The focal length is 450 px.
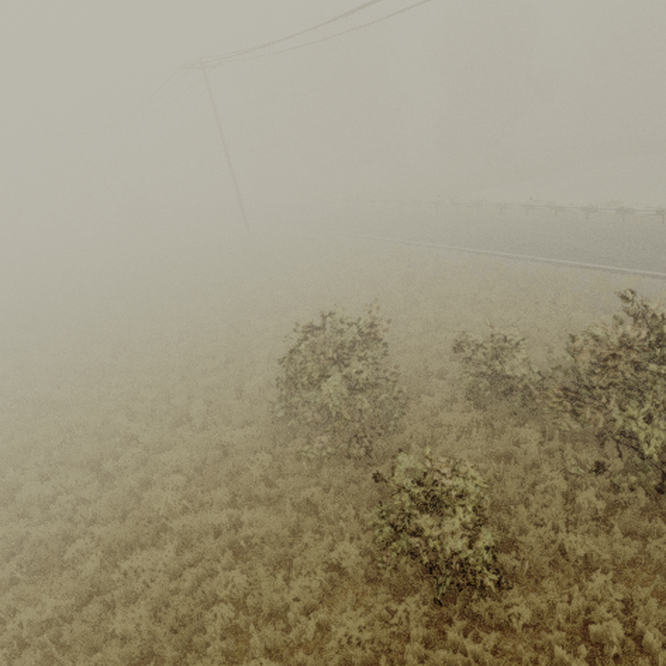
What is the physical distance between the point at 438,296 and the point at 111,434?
1263 cm

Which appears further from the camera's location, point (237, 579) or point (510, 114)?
point (510, 114)

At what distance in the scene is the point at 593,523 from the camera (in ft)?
24.8

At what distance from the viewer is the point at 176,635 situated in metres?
7.31

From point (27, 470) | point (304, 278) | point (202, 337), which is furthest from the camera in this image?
point (304, 278)

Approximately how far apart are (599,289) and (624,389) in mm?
10007

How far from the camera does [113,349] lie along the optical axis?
747 inches

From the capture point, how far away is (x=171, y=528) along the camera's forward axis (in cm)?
992

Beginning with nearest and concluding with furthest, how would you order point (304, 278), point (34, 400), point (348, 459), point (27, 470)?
point (348, 459), point (27, 470), point (34, 400), point (304, 278)

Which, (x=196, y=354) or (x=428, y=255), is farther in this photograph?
(x=428, y=255)

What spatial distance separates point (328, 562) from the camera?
805 cm

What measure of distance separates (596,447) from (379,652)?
6169 mm

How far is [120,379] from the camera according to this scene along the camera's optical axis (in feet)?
54.1

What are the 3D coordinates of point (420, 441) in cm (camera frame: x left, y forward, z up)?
(-210, 1049, -257)

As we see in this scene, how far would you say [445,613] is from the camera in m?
6.82

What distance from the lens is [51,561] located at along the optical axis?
9371 millimetres

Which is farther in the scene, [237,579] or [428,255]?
[428,255]

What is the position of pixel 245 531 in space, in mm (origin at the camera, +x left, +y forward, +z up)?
(1686, 9034, -3929)
